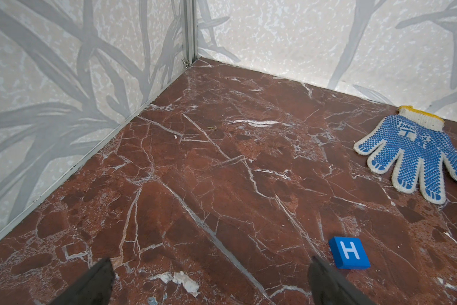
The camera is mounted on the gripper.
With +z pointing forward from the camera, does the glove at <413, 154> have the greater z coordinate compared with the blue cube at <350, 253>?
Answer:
yes
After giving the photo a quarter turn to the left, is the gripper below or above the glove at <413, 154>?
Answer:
below
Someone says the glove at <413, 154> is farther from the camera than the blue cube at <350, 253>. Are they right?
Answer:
yes
